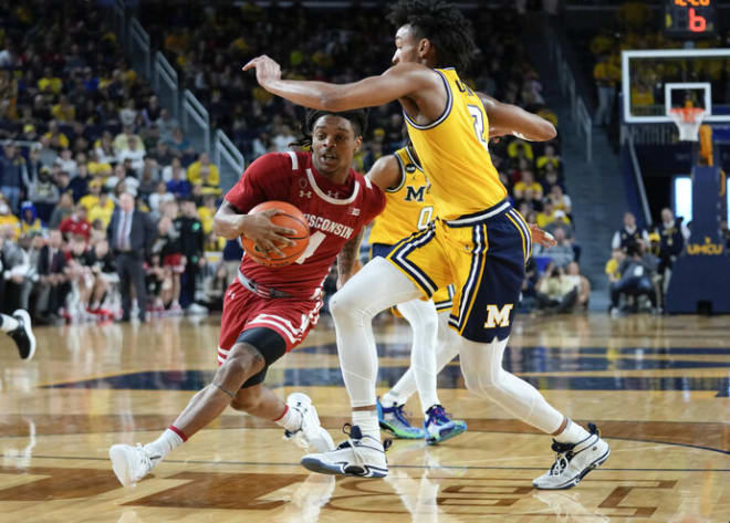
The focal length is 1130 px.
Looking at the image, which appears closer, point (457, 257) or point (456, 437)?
point (457, 257)

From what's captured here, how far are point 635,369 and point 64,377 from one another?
4806 mm

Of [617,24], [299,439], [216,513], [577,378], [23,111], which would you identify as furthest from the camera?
[617,24]

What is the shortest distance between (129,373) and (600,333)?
6.52 meters

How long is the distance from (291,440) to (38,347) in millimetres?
7618

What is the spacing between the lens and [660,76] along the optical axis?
17.9m

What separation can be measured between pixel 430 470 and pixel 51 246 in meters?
12.4

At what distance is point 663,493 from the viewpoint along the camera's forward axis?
4594 millimetres

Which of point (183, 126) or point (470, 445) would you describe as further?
point (183, 126)

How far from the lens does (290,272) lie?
5.31 m

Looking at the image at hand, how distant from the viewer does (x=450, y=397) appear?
26.1ft

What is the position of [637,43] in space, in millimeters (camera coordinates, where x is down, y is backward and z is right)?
(-4858, -25156, 6079)

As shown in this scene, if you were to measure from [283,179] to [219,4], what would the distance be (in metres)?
23.8

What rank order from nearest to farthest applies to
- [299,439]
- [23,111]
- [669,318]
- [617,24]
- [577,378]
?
1. [299,439]
2. [577,378]
3. [669,318]
4. [23,111]
5. [617,24]

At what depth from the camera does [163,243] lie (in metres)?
18.0

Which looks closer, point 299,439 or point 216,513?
point 216,513

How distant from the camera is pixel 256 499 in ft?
15.1

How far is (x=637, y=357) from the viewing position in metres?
10.7

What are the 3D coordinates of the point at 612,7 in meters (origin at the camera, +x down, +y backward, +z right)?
(-6.33, -28.08, 6.15)

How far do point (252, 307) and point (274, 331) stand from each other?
0.28 meters

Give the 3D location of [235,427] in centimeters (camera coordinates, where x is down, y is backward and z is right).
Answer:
(97, -659, -76)

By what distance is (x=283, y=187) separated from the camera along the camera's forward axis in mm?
5219

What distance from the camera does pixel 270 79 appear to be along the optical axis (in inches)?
182
